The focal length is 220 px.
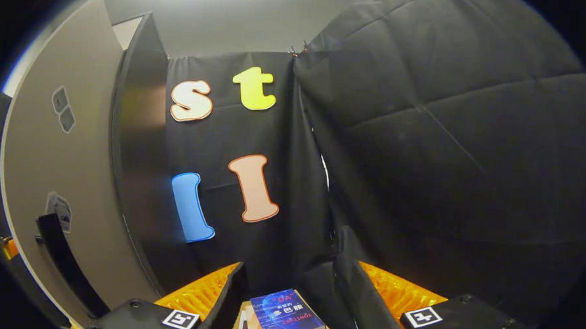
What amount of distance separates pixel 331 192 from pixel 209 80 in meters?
0.830

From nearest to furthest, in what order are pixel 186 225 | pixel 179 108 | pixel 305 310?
1. pixel 305 310
2. pixel 186 225
3. pixel 179 108

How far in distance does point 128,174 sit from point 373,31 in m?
0.749

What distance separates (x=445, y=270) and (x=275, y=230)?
0.712 m

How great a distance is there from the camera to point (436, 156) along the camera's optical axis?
1.346 feet

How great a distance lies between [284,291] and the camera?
2.052ft

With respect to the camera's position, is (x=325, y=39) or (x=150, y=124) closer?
(x=150, y=124)

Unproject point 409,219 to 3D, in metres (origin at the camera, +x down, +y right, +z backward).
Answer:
(0.175, 0.335, -0.521)

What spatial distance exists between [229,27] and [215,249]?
1369 mm

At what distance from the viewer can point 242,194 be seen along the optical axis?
2.819 ft

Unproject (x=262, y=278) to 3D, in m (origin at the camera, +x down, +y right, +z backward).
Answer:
(0.597, -0.148, -0.840)

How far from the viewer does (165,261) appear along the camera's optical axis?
326 mm

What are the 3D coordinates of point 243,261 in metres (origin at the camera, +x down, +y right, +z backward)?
(0.478, -0.223, -0.817)

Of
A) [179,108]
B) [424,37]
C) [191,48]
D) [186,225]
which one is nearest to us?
[424,37]

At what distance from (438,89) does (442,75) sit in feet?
0.133

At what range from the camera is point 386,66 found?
1.611ft

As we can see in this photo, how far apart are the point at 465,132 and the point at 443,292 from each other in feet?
1.673

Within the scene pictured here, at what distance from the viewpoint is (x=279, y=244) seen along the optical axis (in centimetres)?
90.0

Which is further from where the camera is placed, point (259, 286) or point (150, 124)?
point (259, 286)

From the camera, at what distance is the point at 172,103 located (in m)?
0.773

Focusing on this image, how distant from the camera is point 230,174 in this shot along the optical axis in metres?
0.854

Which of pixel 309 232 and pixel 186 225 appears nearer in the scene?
pixel 186 225

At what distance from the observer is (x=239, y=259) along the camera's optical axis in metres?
0.812
